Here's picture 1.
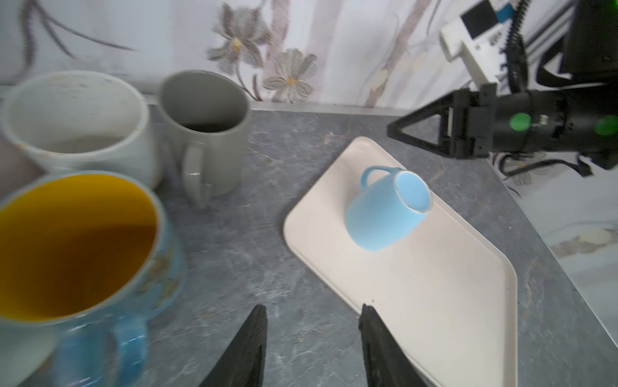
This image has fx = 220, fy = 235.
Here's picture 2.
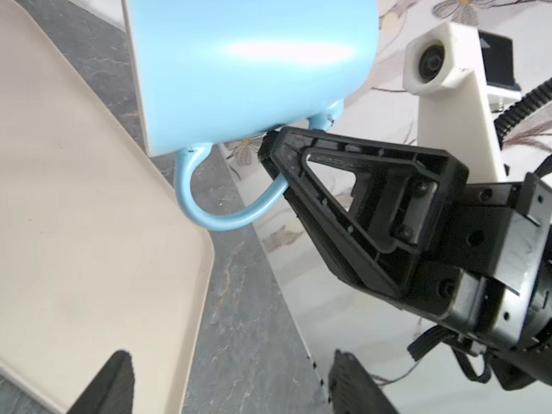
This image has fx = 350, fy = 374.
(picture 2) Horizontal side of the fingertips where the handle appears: left
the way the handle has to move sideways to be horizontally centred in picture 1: right.
